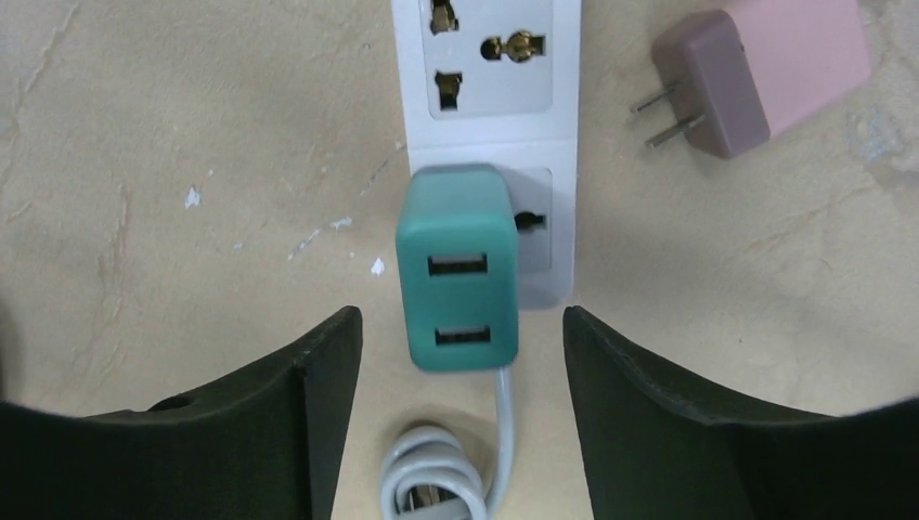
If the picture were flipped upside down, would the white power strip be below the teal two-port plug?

yes

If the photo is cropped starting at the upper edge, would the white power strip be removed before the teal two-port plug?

yes

